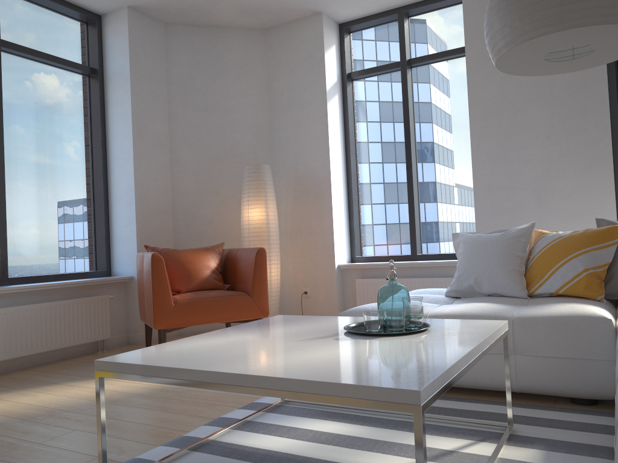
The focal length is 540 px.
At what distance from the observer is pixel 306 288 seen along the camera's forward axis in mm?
5159

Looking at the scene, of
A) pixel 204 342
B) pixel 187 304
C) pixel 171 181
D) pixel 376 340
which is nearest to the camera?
pixel 376 340

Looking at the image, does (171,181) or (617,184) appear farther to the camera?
(171,181)

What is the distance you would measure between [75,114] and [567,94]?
161 inches

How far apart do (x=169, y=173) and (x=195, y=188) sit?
0.91 feet

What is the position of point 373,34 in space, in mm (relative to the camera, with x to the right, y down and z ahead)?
(644, -1956, 5314)

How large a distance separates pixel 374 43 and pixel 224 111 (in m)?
1.63

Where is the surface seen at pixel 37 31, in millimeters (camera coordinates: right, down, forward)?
(-2278, -1680, 4495)

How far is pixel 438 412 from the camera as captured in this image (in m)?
2.39

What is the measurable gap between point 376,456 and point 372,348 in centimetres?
49

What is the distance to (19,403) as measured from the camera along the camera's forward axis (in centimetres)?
293

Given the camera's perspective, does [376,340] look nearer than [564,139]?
Yes

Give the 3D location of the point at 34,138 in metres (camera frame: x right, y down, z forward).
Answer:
(-2.27, -0.76, 4.41)

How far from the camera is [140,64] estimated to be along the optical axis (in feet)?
15.9

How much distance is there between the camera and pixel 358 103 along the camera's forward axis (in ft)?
17.7

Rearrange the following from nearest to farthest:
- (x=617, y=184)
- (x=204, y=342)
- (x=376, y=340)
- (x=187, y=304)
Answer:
(x=376, y=340), (x=204, y=342), (x=187, y=304), (x=617, y=184)

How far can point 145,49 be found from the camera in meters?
4.91

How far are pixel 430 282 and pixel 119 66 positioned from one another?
3.36 meters

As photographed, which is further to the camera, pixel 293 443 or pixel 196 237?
pixel 196 237

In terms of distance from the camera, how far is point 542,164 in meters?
4.11

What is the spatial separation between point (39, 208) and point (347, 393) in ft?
12.9

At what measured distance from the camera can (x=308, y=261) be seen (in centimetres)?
515

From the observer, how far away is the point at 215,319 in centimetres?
389
